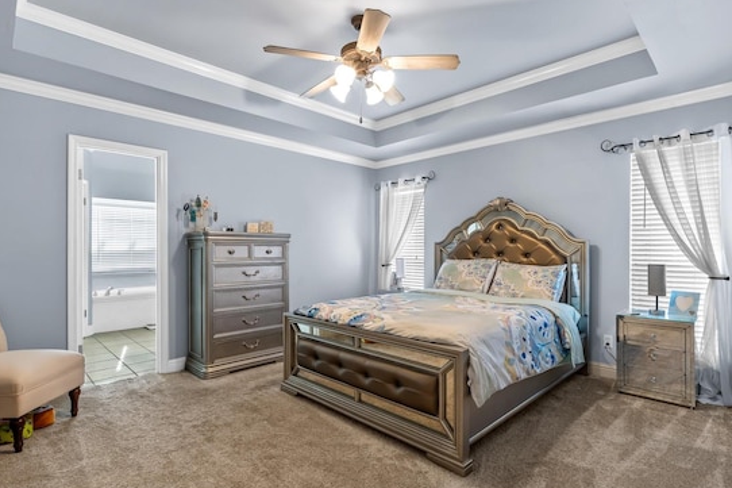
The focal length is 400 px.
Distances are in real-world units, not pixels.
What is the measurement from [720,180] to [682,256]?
67 cm

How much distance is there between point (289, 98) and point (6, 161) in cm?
248

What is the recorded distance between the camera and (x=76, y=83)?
3.31 meters

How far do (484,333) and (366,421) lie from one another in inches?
39.2

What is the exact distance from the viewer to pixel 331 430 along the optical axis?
2710 mm

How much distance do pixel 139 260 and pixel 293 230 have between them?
10.5ft

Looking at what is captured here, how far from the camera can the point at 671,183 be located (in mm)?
3445

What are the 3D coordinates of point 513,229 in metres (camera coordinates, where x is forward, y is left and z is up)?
(4.38, -1.60, 0.16)

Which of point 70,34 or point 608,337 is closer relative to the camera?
point 70,34

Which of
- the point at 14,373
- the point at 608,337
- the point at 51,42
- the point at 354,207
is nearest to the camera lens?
the point at 14,373

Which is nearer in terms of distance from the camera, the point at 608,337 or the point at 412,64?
the point at 412,64

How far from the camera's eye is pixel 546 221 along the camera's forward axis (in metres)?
4.19

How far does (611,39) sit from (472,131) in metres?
1.62

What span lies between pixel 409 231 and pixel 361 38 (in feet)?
11.0

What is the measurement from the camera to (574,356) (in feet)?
11.0

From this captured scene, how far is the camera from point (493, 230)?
455 centimetres

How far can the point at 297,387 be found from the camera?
330 cm

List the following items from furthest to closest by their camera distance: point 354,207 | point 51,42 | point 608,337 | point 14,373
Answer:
point 354,207 > point 608,337 > point 51,42 > point 14,373

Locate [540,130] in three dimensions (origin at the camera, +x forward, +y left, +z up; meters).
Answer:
(4.35, -1.88, 1.21)

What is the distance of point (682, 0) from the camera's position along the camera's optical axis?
2280 mm

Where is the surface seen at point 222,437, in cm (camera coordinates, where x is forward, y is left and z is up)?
(263, 95, -127)

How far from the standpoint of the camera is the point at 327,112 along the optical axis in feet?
15.4

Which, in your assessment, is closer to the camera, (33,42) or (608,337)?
(33,42)
